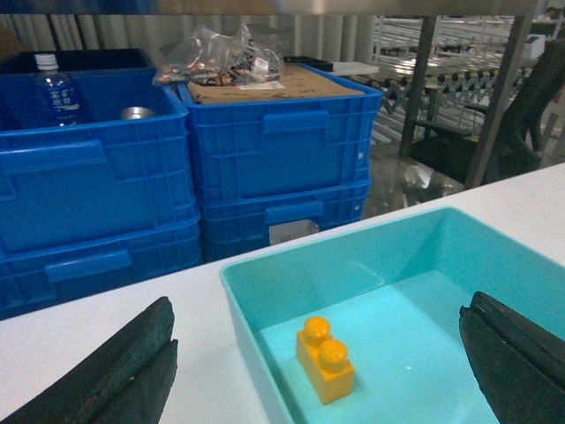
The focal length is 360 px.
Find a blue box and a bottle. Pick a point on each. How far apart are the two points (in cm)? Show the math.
Blue box: pixel (391, 283), depth ≈ 47.6 cm
Bottle: pixel (57, 93), depth ≈ 65.8 cm
Gap in the image plane ≈ 65.1 cm
Depth gap = 65.8 − 47.6 = 18.2 cm
Total distance = √(gap in the image plane² + depth gap²) = √(65.1² + 18.2²) = 67.6 cm
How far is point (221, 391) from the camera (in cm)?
34.4
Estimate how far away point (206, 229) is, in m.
0.611
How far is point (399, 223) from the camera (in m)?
0.435
